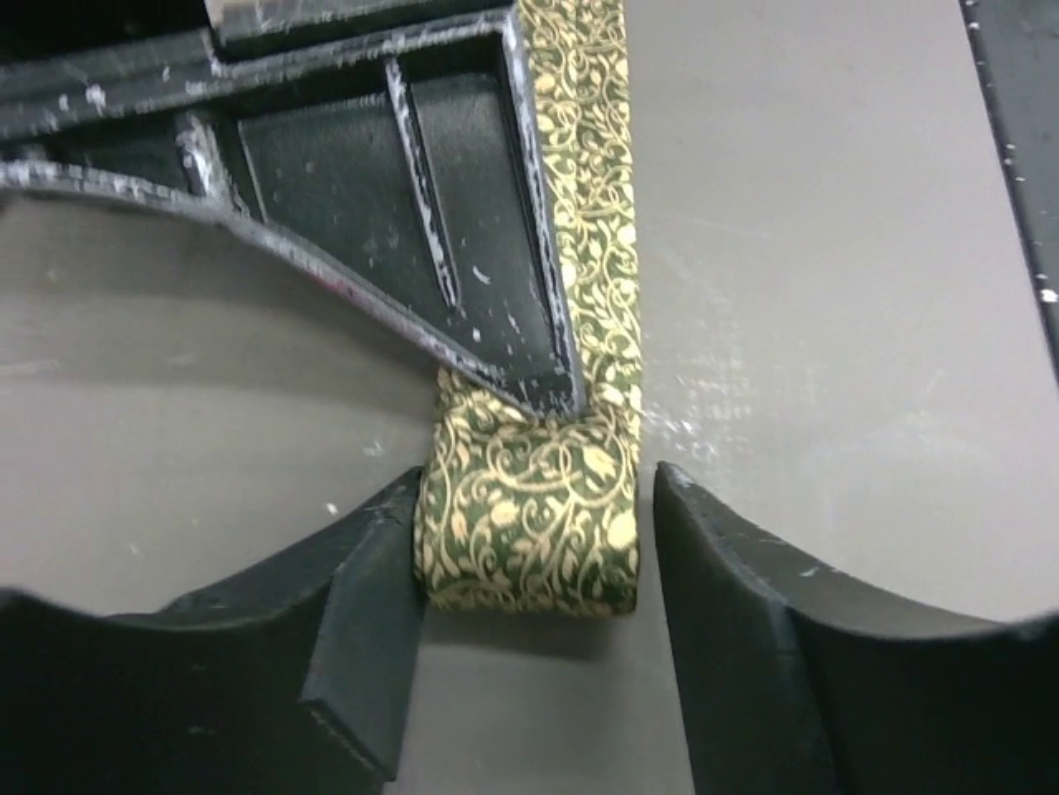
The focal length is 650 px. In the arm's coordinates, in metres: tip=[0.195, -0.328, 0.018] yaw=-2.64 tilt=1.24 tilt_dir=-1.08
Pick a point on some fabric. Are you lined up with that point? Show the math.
Fabric: at (527, 501)
Going straight down, the gripper lands at: (542, 481)
Offset right in the image ≈ -0.004 m
Offset up in the image ≈ -0.009 m
Image right, in the arm's axes = (cos(yaw), sin(yaw)) = (cos(-2.64), sin(-2.64)) = (-0.877, -0.481)
Image up, in the arm's axes = (-sin(yaw), cos(yaw)) = (0.481, -0.877)
Move = offset right * image right + offset up * image up = -0.004 * (-0.877, -0.481) + (-0.009) * (0.481, -0.877) = (-0.001, 0.010) m
Goal = tip + move = (0.195, -0.328) + (-0.001, 0.010) = (0.194, -0.318) m
Distance to move = sqrt((-0.001)^2 + 0.010^2) = 0.010 m
Lined up (within 0.02 m)? 0.010 < 0.02, so yes
